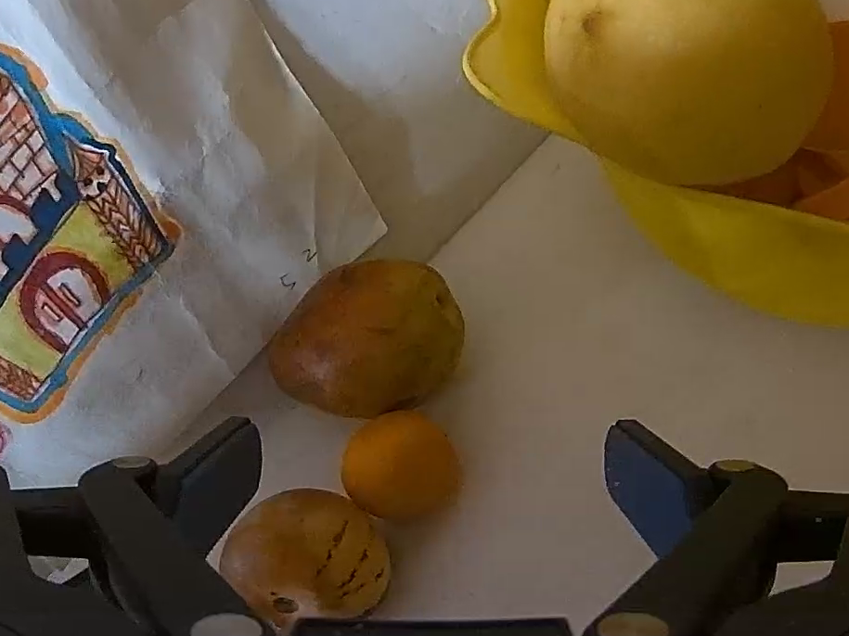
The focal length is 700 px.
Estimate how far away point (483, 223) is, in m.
0.271
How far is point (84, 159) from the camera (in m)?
0.168
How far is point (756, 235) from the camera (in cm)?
13.6
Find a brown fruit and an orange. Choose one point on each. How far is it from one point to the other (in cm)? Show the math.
Brown fruit: pixel (374, 339), depth ≈ 20.5 cm
Orange: pixel (400, 465), depth ≈ 19.8 cm
Gap in the image plane ≈ 3.7 cm
Depth gap = 20.5 - 19.8 = 0.7 cm
Total distance = sqrt(gap in the image plane^2 + depth gap^2) = sqrt(3.7^2 + 0.7^2) = 3.8 cm
